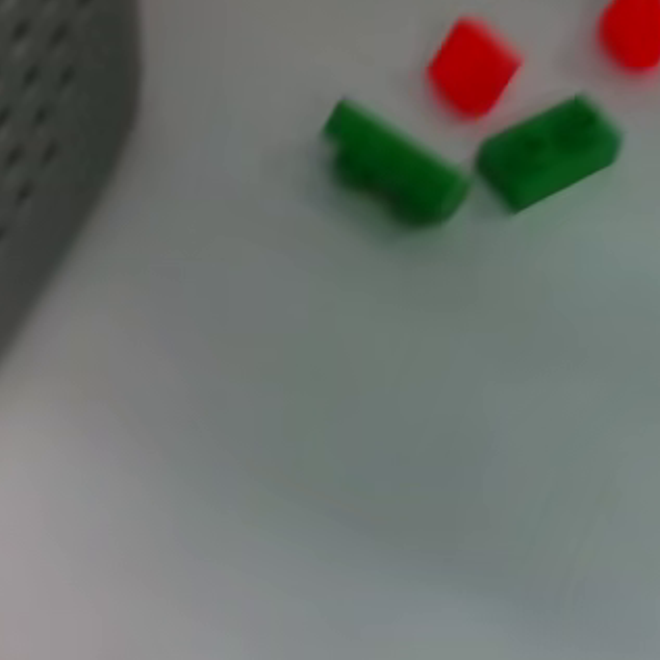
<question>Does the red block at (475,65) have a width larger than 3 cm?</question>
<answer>No</answer>
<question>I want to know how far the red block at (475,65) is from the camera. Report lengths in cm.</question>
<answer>30.0 cm</answer>
